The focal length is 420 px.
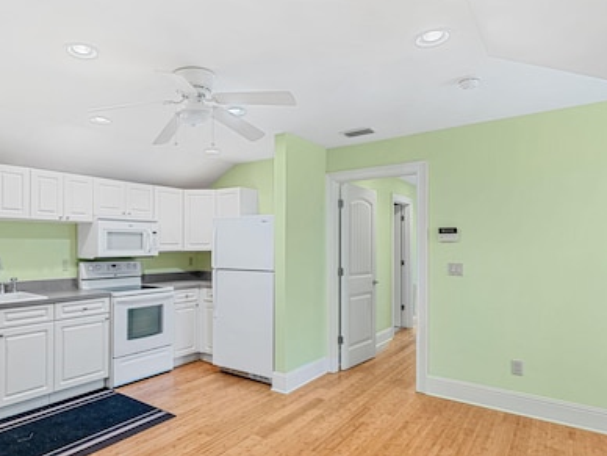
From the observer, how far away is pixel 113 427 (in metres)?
2.96

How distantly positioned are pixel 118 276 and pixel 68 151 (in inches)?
59.2

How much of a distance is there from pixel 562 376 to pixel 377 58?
291 centimetres

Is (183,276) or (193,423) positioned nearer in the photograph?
(193,423)

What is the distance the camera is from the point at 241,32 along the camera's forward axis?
2.14m

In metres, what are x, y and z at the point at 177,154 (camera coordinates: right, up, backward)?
(-1.48, 0.85, -4.63)

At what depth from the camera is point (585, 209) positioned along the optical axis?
12.1ft

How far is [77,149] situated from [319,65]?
105 inches

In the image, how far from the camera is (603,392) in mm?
3589

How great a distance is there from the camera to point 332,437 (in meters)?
3.13

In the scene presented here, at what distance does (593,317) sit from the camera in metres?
3.66

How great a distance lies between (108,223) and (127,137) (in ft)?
3.07

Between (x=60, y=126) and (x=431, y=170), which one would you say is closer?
(x=60, y=126)

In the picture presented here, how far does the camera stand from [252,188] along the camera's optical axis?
17.3ft

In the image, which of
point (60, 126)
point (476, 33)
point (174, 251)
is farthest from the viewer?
point (174, 251)

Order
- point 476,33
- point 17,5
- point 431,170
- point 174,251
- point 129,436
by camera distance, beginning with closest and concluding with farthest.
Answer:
point 17,5 → point 476,33 → point 129,436 → point 431,170 → point 174,251

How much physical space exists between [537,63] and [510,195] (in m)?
1.88

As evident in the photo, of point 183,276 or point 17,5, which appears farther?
point 183,276

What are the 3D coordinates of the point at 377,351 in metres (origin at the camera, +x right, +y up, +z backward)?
(0.89, -1.61, -5.64)

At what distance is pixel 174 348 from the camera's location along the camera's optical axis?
4.52m

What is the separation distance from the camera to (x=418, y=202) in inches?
172

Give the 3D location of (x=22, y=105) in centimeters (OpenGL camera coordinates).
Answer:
(-221, 96, -292)

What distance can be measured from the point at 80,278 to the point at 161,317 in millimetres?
984
